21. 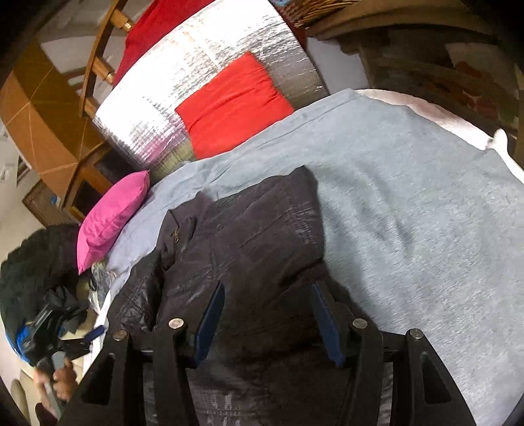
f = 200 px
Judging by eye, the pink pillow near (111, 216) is 49.9 centimetres from the camera.
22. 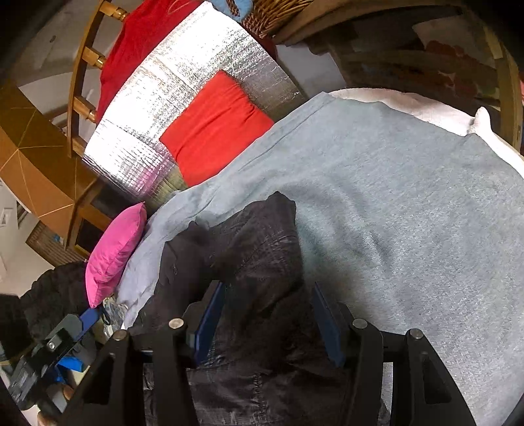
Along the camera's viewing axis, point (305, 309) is 16.9 centimetres out.
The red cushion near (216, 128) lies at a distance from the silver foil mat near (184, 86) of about 29.8 centimetres.
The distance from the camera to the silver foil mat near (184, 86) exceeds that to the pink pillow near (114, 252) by 12.0 centimetres.
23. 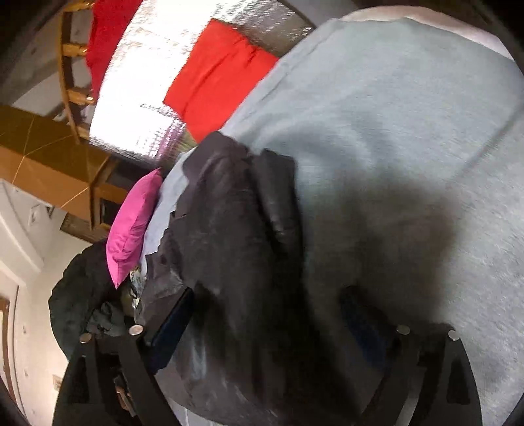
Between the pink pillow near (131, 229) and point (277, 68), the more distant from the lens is the pink pillow near (131, 229).
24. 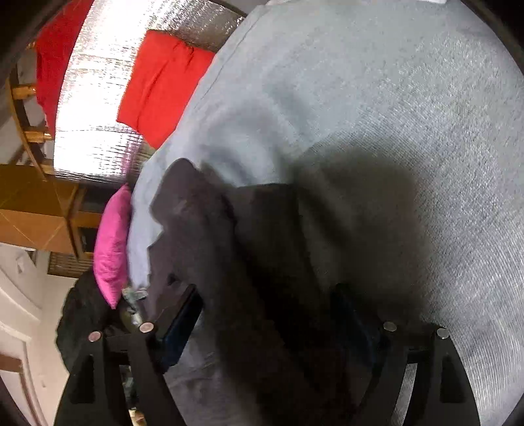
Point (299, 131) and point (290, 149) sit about 1.4 centimetres from each other.
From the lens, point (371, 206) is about 9.2 centimetres away.
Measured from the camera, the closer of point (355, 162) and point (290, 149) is point (355, 162).
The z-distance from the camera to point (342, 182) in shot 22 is 24.4 centimetres.
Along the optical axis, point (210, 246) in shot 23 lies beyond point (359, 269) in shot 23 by 3.2 centimetres.
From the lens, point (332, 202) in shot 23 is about 12.3 centimetres away.
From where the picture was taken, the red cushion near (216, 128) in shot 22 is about 65.3 centimetres away.
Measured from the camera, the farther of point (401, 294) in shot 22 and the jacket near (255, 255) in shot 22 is the jacket near (255, 255) in shot 22.
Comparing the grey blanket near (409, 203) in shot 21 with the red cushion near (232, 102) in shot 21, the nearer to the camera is the grey blanket.
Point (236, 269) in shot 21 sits 22.3 centimetres from the camera.
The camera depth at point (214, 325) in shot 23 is 10.4 centimetres.
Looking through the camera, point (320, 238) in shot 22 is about 22.3 centimetres away.
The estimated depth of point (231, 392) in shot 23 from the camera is 7.8 centimetres.
